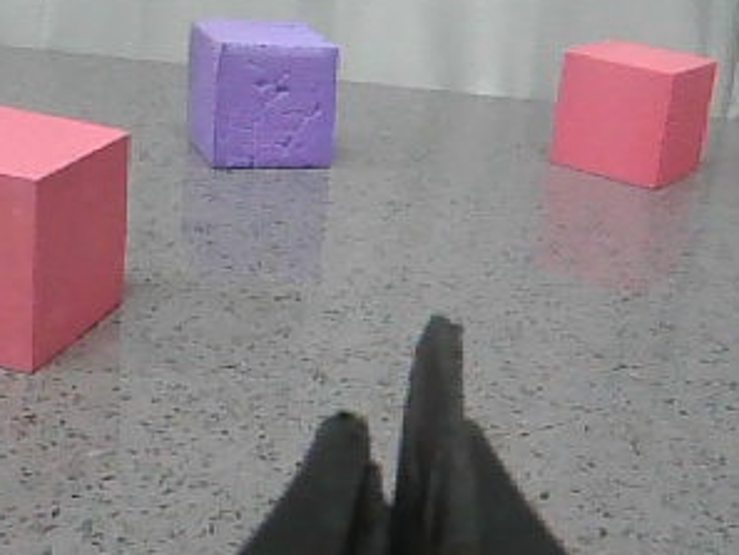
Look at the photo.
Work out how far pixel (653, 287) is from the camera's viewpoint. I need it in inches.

19.1 inches.

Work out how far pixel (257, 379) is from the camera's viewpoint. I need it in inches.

14.9 inches.

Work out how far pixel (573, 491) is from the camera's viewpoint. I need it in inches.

13.1 inches.

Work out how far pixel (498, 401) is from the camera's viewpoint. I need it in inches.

14.9 inches.

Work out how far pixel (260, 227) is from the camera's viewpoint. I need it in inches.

20.0 inches.

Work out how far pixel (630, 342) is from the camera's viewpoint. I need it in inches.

16.9 inches.

